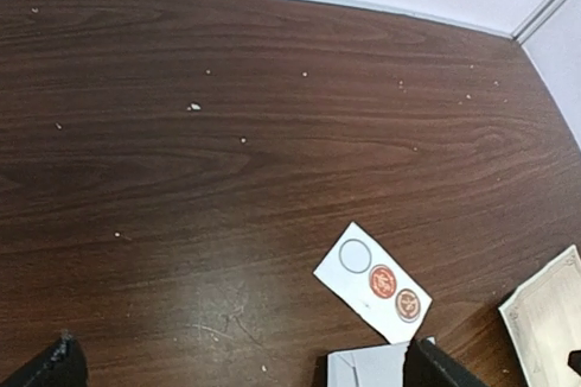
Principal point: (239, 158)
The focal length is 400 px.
Vector, fingertips to the round sticker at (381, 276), camera axes x right, y down, z forward, cm.
(12.8, 5.5, 24.6)
